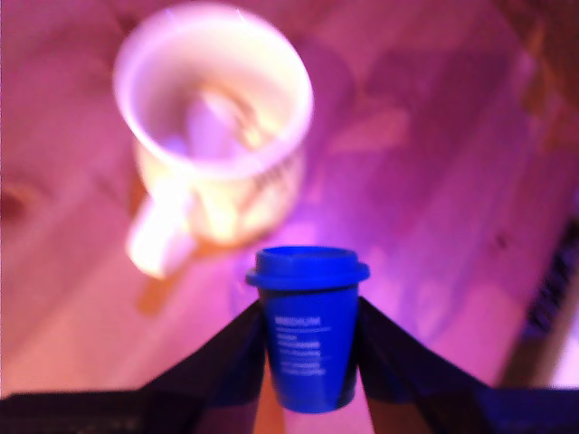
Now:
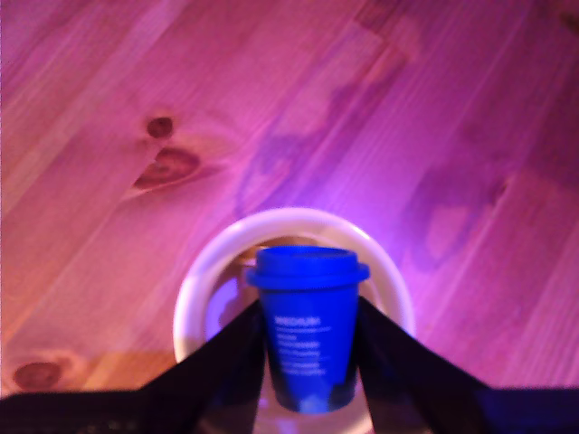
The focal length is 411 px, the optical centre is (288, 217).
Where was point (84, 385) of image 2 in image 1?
[43, 215]
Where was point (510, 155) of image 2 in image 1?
[425, 74]
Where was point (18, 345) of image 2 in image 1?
out of view
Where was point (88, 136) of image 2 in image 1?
[72, 29]
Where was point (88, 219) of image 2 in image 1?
[63, 89]
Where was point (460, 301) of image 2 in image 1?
[377, 177]
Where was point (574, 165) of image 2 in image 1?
[478, 86]
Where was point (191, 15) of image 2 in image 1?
out of view
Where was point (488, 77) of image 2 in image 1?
[410, 18]
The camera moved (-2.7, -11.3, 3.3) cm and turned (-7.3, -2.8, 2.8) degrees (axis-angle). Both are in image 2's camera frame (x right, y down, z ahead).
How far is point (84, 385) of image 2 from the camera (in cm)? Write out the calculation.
Match in image 1: (43, 215)
Lens distortion: small
Corrected for the turn = (43, 215) rotated by (7.3, 2.8, -2.8) degrees = (67, 174)
Disparity in y = 174 - 385 = -211 px
Pixels from centre = 174 - 217 = -43 px
Depth = (focal length · move down - pixels from centre · move ahead) / disparity = (411 · (-11.3) - (-43) · 3.3) / (-211) = (-4644.3 - (-141.9)) / (-211) = -4502.4 / (-211) = 21.3 cm
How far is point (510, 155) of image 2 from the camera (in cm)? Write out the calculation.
Match in image 1: (425, 74)
Lens distortion: small
Corrected for the turn = (425, 74) rotated by (7.3, 2.8, -2.8) degrees = (447, 1)
Disparity in y = 1 - 155 = -154 px
Pixels from centre = 1 - 217 = -216 px
Depth = (focal length · move down - pixels from centre · move ahead) / disparity = (411 · (-11.3) - (-216) · 3.3) / (-154) = (-4644.3 - (-712.8)) / (-154) = -3931.5 / (-154) = 25.5 cm
